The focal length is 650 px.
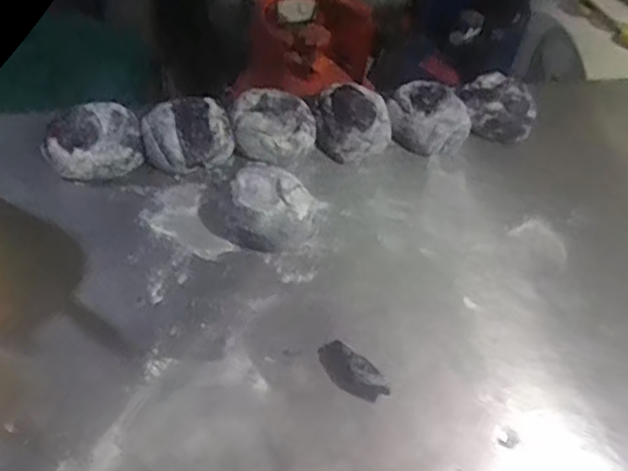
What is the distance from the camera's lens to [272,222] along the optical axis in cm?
76.1

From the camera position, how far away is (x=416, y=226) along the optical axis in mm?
840

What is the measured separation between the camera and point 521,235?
83.5cm

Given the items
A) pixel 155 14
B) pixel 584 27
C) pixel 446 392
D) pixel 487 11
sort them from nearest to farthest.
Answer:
1. pixel 446 392
2. pixel 487 11
3. pixel 584 27
4. pixel 155 14

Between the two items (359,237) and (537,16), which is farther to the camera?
(537,16)

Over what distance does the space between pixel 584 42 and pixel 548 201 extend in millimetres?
685

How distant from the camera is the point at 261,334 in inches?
28.19

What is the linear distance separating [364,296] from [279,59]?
645mm

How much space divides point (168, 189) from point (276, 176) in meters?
0.15

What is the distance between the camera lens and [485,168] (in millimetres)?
906

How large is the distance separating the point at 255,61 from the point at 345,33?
0.19 metres

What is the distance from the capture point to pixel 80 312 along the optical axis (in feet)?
2.31

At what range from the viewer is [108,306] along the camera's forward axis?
0.72 m

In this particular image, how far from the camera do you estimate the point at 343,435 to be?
646 mm

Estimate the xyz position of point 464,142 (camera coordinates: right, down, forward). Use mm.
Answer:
(213, -130, 912)

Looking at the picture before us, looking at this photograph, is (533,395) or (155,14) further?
(155,14)

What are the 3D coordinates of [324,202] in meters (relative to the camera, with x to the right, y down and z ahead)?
(0.014, -0.043, 0.850)

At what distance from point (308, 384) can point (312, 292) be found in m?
0.11

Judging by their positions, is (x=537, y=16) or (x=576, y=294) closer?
(x=576, y=294)

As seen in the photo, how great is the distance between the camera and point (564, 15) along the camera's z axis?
137.2cm

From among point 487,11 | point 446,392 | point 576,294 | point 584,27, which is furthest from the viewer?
point 584,27

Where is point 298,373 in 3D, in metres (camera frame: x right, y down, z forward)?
(-0.016, 0.146, 0.686)

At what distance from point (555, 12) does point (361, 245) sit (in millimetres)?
869
